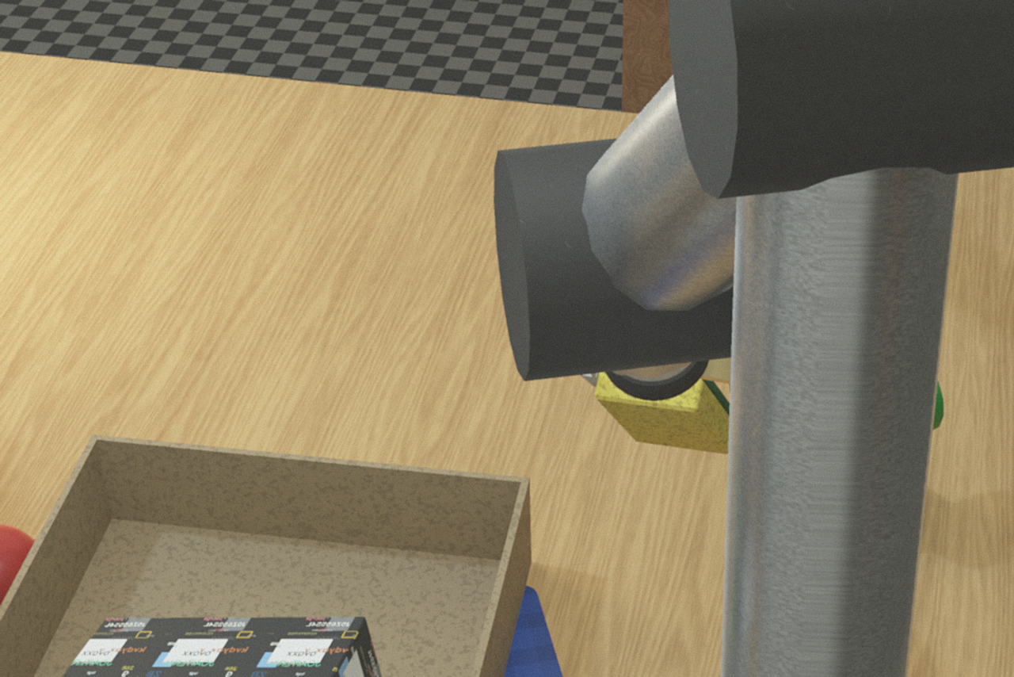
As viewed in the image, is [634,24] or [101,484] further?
[634,24]

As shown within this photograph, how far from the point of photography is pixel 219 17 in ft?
12.062

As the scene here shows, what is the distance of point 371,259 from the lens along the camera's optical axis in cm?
162.1

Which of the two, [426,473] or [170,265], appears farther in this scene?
[170,265]

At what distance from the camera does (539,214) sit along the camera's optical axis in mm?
868

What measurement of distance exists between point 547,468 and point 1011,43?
77.5 cm

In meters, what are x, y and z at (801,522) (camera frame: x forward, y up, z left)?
(0.792, -0.074, -0.118)

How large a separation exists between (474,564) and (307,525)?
118 millimetres

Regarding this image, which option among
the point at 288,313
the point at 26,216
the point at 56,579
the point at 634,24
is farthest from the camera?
the point at 634,24

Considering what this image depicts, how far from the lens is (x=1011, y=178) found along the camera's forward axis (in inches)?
66.75

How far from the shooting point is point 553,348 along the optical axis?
34.75 inches

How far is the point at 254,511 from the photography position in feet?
4.401

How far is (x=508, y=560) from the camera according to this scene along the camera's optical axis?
4.018ft

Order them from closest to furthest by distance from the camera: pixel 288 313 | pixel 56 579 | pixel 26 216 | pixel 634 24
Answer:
pixel 56 579, pixel 288 313, pixel 26 216, pixel 634 24

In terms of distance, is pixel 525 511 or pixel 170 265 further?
pixel 170 265

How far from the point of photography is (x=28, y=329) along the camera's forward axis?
155.5 centimetres

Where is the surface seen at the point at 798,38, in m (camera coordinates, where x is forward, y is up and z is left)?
(0.661, 0.101, -0.098)

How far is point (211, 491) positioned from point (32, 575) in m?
0.147

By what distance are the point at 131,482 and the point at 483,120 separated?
586mm

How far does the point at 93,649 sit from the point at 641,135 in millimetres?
476

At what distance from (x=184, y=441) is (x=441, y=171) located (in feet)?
1.322

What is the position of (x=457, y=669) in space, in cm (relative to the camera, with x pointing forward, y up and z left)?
(124.9, -21.0, 3.1)

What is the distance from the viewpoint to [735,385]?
31.34 inches
